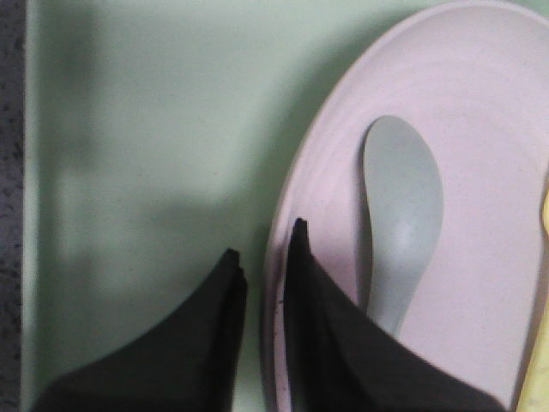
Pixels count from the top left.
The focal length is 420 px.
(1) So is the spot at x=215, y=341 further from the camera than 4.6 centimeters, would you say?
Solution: yes
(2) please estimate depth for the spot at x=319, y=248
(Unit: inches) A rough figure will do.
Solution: roughly 6 inches
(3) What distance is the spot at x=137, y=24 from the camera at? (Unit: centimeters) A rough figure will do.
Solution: roughly 12 centimeters
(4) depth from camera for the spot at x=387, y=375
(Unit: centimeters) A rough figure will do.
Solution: roughly 7 centimeters
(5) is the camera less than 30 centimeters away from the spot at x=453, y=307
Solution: yes
